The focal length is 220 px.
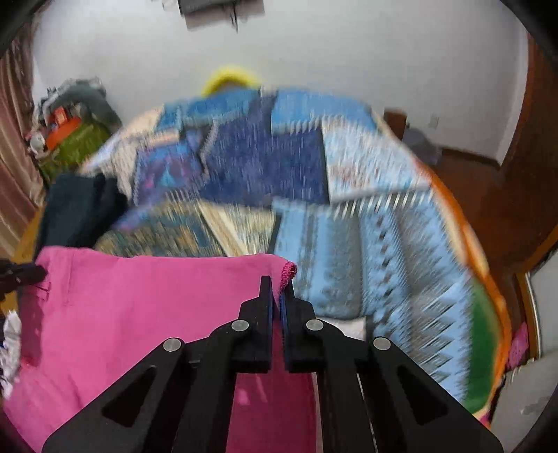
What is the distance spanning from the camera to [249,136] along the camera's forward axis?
0.353 metres

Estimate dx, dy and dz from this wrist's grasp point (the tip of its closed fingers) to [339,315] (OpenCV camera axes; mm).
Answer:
(52, 31, 28)

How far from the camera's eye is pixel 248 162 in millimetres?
335

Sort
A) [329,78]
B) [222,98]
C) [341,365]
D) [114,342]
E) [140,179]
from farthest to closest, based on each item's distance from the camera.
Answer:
[329,78], [222,98], [140,179], [114,342], [341,365]

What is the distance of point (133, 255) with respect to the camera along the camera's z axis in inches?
7.81

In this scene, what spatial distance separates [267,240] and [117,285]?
0.147m

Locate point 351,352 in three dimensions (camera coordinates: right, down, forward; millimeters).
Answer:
(26, 40, 60)

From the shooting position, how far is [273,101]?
1.292 ft

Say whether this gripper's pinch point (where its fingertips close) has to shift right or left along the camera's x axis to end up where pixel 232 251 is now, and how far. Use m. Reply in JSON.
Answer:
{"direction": "left", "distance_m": 0.039}

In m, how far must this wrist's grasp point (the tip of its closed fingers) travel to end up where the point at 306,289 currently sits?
0.055

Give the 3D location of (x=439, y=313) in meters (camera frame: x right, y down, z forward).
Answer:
(0.133, 0.065, 0.124)

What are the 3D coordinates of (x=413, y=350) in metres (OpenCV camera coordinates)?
(0.110, 0.093, 0.122)

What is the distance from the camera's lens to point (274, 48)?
81.1 cm

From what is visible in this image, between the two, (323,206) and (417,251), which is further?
(323,206)

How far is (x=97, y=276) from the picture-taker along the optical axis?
157mm

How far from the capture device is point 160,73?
89.4cm

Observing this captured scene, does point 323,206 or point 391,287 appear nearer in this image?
point 391,287

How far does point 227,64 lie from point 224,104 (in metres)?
0.751

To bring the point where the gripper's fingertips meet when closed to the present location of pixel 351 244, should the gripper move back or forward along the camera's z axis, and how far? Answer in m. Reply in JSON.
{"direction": "forward", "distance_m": 0.079}

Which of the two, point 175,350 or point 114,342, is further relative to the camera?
point 114,342

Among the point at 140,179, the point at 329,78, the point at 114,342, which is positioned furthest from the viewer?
the point at 329,78

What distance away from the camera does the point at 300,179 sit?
28.5 centimetres

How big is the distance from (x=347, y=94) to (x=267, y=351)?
1.293 meters

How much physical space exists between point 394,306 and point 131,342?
0.208m

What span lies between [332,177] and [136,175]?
1.329 ft

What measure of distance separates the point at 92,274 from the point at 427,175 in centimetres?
39.9

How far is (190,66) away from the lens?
34.71 inches
